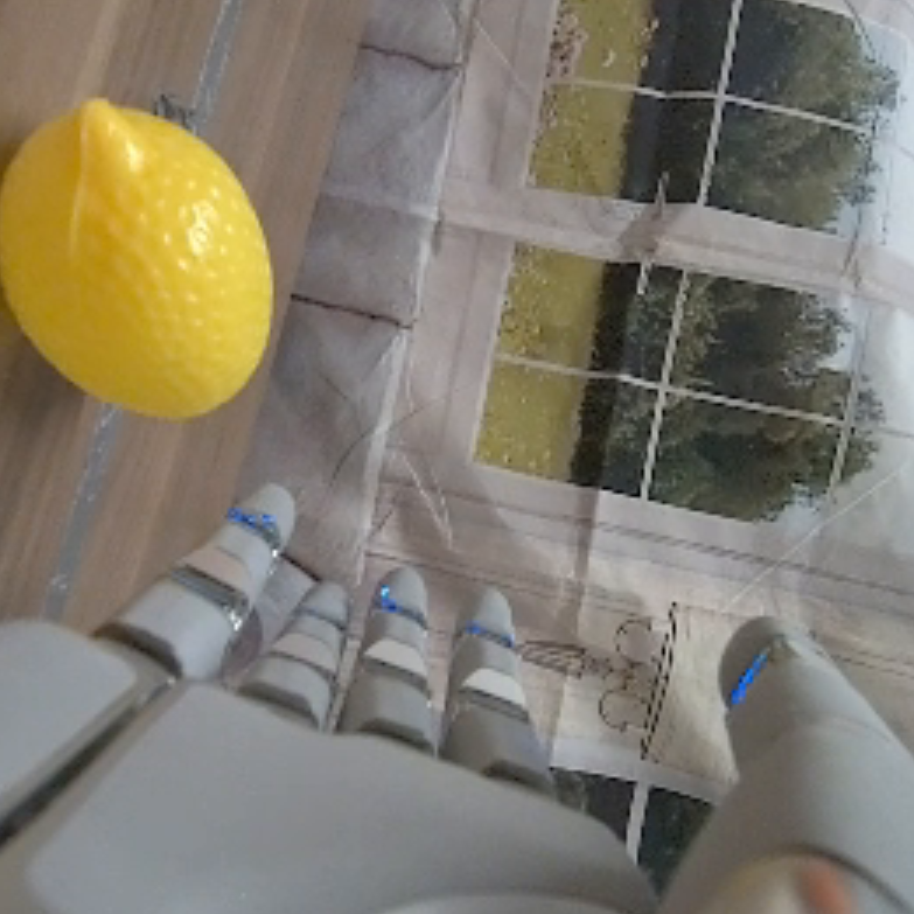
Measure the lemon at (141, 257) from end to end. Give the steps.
Physical span: about 5.6 cm
Edges: (42, 357), (230, 169)
Apparent span = sqrt((230 - 42)^2 + (357 - 169)^2) = 266 px
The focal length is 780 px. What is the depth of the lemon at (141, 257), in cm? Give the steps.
Depth = focal length * physical span / apparent span = 780 * 5.6 / 266 = 16.4 cm
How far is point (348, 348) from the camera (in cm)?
54.4
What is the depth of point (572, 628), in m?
0.543
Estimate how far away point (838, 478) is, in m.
0.534
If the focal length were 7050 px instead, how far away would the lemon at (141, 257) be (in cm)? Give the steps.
Depth = focal length * physical span / apparent span = 7050 * 5.6 / 266 = 148.4 cm
